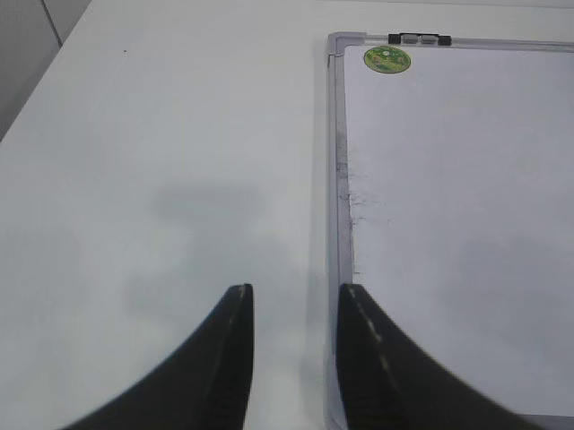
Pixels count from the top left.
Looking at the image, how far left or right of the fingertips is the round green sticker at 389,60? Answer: The lateral shift required before the jaws line up with the round green sticker at 389,60 is 11 cm to the right.
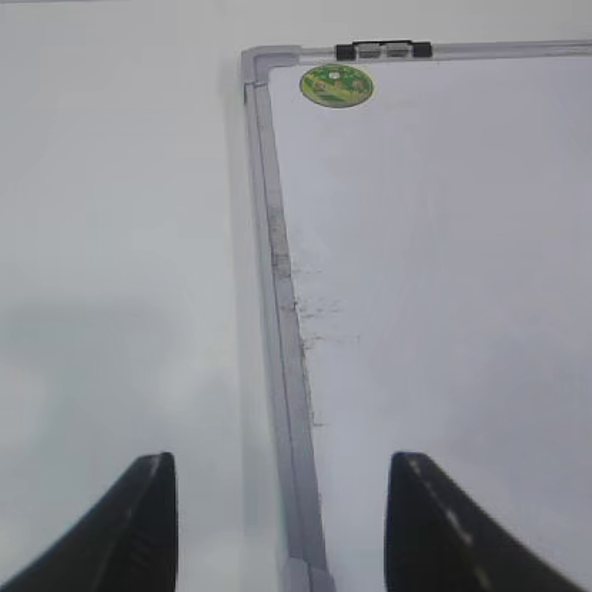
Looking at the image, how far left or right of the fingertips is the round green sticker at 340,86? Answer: The lateral shift required before the jaws line up with the round green sticker at 340,86 is 4 cm to the right.
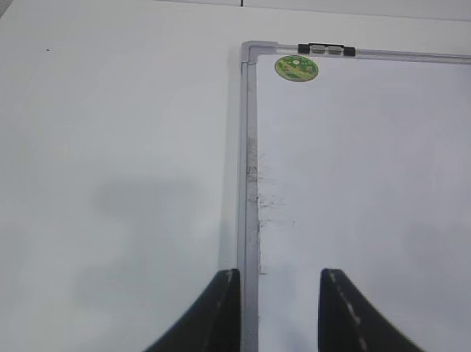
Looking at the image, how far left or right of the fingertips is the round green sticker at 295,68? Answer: The lateral shift required before the jaws line up with the round green sticker at 295,68 is 2 cm to the right.
